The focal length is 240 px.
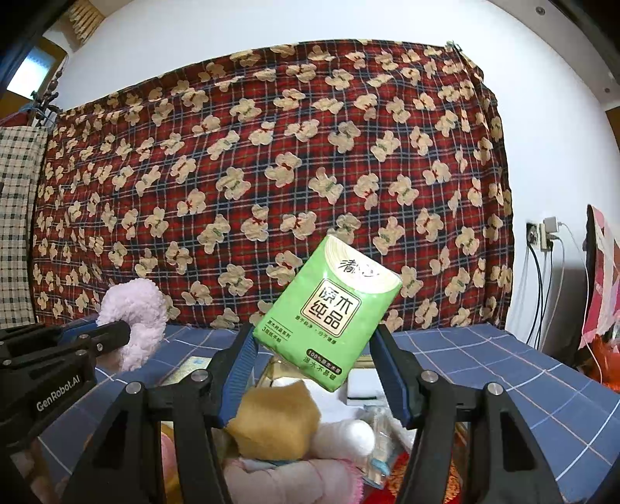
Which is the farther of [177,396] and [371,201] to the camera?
[371,201]

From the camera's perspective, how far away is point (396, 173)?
0.49 m

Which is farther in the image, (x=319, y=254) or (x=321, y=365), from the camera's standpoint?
(x=319, y=254)

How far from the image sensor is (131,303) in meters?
0.14

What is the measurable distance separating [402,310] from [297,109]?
534 mm

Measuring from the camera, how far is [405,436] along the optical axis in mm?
148

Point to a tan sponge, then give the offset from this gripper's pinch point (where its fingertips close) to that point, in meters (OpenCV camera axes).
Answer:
(273, 421), offset (-0.029, 0.074, 0.014)

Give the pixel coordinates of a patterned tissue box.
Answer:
(190, 366)

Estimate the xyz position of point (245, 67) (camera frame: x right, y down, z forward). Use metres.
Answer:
(-0.179, -0.529, 0.446)

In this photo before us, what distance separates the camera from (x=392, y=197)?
50.1 cm

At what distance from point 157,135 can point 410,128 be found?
25.81 inches

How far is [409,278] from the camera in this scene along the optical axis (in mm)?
516

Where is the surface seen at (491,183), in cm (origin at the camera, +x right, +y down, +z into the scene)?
(47.3, -22.1, 47.3)

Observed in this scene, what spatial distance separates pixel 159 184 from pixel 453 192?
0.70 metres

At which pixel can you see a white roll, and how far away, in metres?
(347,434), 0.143 metres

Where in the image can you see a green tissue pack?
(329,312)

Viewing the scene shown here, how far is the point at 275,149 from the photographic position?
457 millimetres

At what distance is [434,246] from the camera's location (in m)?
0.50

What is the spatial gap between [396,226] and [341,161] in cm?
18.6

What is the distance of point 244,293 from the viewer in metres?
0.50

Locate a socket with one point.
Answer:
(543, 237)

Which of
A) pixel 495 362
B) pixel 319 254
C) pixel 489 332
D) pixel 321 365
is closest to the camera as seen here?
pixel 321 365
